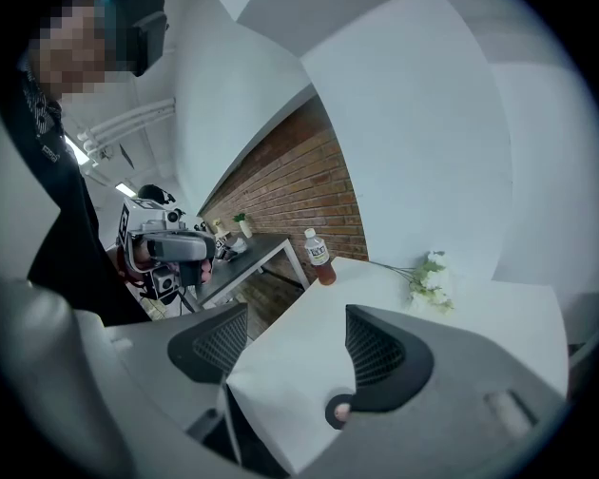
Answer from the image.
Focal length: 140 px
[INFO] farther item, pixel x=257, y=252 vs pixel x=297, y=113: pixel x=257, y=252
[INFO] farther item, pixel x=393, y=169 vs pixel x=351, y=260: pixel x=351, y=260
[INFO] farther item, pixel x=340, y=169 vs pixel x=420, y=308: pixel x=340, y=169
